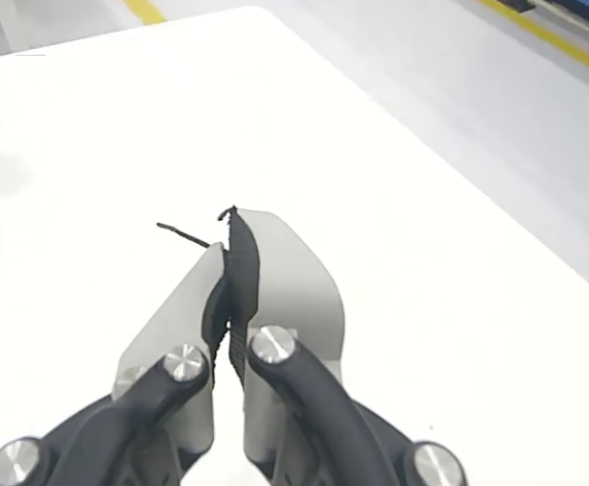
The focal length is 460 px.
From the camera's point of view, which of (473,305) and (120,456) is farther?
(473,305)

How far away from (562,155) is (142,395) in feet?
6.060

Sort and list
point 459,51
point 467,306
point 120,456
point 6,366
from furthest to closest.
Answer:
point 459,51
point 467,306
point 6,366
point 120,456

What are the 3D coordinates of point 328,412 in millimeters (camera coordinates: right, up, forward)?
(6, -29, 76)

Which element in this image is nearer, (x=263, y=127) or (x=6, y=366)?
(x=6, y=366)

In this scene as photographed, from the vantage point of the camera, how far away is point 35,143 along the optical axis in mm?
394

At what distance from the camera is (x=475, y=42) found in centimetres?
193.7

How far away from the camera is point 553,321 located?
39.8 centimetres

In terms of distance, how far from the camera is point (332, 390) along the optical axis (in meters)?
0.080

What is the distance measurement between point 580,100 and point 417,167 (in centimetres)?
170.6

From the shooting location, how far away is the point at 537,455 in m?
0.329

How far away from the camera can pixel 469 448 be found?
32.2 centimetres

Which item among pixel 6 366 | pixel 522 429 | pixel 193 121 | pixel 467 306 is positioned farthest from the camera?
pixel 193 121

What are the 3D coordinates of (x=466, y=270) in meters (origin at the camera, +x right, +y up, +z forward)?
(0.152, -0.024, 0.413)

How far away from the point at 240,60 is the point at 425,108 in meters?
1.263

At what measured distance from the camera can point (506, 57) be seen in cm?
191.7

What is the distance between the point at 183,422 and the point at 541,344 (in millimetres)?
379

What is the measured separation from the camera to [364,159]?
0.474m

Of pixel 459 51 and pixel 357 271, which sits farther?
pixel 459 51

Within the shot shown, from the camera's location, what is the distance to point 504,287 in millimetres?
410

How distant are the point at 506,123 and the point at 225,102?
1.481 m

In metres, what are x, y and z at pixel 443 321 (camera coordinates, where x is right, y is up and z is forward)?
(0.122, -0.064, 0.377)

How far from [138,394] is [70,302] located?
283 millimetres
